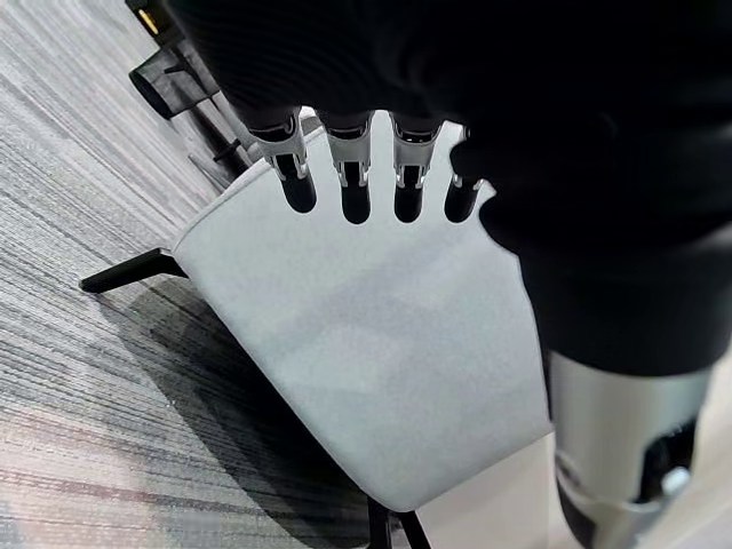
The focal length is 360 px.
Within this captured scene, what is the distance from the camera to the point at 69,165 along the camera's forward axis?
0.585m

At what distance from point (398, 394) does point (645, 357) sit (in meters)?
0.425

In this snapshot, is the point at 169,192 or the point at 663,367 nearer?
the point at 663,367

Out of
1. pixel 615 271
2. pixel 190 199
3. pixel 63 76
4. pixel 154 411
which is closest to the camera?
pixel 615 271

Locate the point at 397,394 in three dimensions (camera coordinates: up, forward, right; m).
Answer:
(-0.132, 0.475, 0.031)

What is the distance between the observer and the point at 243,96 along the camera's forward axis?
0.269 ft

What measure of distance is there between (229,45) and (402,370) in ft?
1.424

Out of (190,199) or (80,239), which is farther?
(190,199)

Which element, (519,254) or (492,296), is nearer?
(519,254)

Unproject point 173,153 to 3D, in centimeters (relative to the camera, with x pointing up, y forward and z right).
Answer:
(41.1, 104.5, -58.3)

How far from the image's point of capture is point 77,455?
0.341m

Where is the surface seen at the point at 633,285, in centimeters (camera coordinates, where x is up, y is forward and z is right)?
(0.2, 6.2, 4.5)

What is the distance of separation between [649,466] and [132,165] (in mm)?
967

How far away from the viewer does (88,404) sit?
38.2cm

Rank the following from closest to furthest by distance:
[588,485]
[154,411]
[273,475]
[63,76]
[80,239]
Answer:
[588,485] → [154,411] → [80,239] → [273,475] → [63,76]

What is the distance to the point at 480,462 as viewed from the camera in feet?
1.693

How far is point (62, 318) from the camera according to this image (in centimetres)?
41.2

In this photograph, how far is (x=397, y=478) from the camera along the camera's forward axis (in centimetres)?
49.5

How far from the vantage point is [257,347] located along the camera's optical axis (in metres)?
0.451

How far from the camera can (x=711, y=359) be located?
0.219 feet

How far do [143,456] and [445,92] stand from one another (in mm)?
488

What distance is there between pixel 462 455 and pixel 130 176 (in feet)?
2.694

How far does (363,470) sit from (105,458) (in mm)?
294
